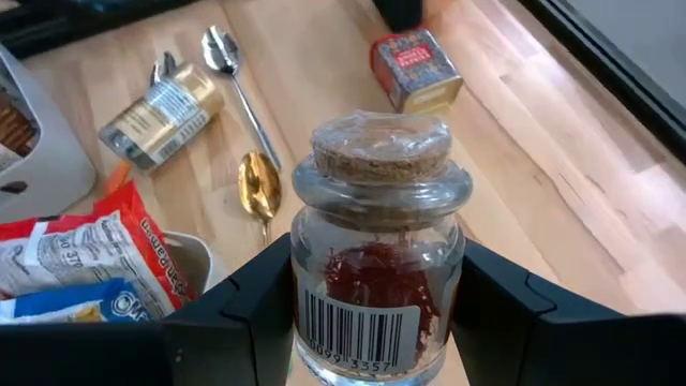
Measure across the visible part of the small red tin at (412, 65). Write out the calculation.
Actual span ~ 9.9 cm
Opposite edges: (394, 35), (441, 115)
Span in pixels = sqrt((441 - 394)**2 + (115 - 35)**2) = 93 px
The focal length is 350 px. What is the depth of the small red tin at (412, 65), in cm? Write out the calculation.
Depth = focal length * actual span / span in pixels = 350 * 9.9 / 93 = 37.3 cm
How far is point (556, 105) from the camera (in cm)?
38.1
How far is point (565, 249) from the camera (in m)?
0.317
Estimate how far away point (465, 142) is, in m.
0.366
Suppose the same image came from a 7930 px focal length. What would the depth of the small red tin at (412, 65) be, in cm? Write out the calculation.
Depth = focal length * actual span / span in pixels = 7930 * 9.9 / 93 = 844.2 cm
